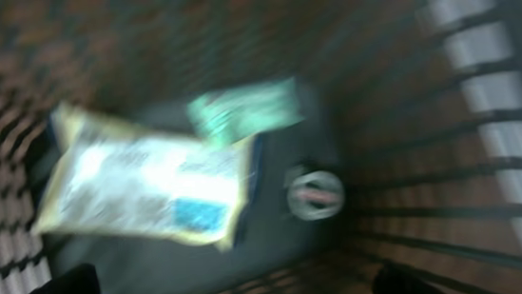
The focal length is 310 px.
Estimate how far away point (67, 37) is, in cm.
23.7
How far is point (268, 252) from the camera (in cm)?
37.8
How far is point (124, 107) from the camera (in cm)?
35.8
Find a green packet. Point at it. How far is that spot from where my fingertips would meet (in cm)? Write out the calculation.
Where the fingertips would meet: pixel (230, 281), depth ≈ 9.5 cm
Green packet: pixel (235, 113), depth ≈ 39.7 cm
Ahead = object depth - fingertip depth = 39.7 - 9.5 = 30.2 cm
Right of the fingertips ≈ 0.3 cm
Down from the fingertips ≈ -10.9 cm
Total distance = √(ahead² + right² + down²) = √(30.2² + 0.3² + (-10.9)²) = 32.1 cm
